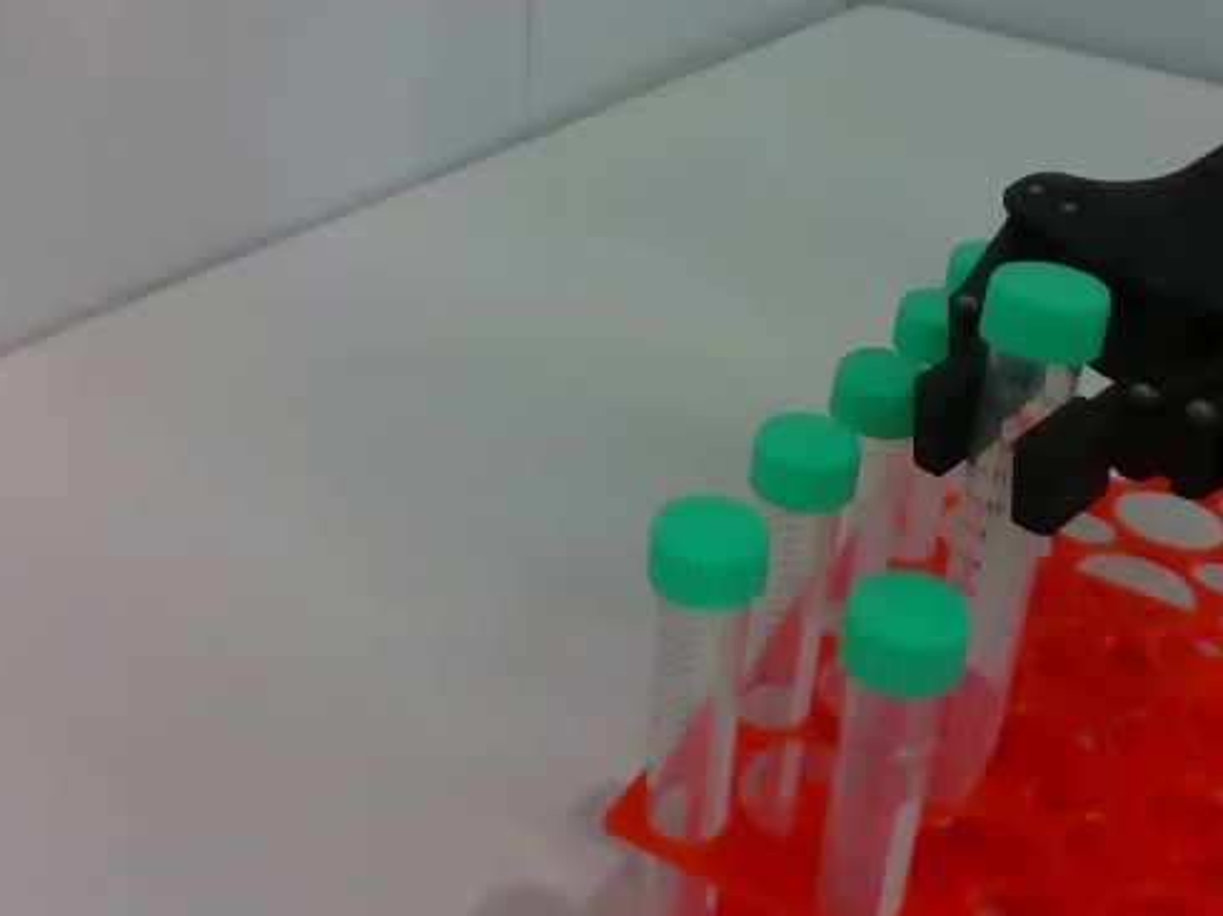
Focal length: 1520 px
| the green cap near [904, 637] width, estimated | 2.0 cm |
